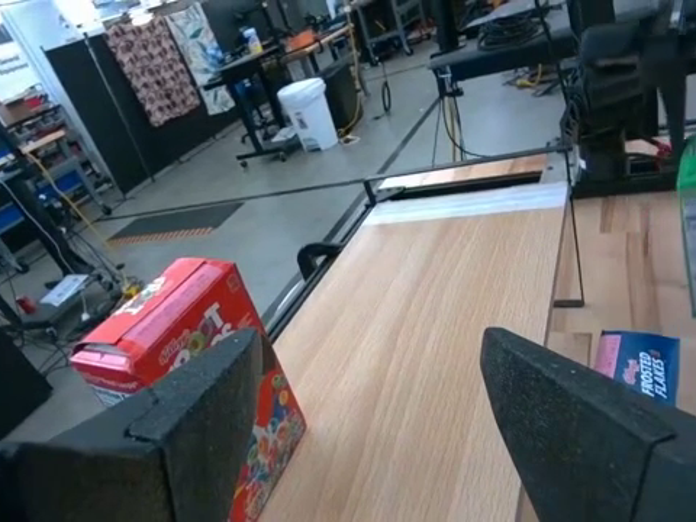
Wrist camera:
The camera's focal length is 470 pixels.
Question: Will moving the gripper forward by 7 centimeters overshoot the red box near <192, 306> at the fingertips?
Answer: no

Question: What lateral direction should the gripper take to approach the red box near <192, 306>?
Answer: left

